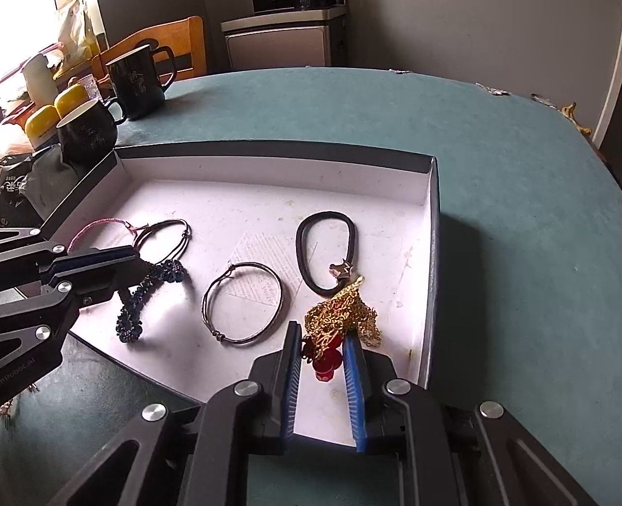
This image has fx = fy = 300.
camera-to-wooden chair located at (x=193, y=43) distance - 0.547m
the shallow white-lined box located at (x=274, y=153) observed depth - 0.206m
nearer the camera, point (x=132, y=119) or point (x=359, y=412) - Point (x=359, y=412)
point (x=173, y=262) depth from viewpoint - 0.175m
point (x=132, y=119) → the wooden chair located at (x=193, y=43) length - 0.310m
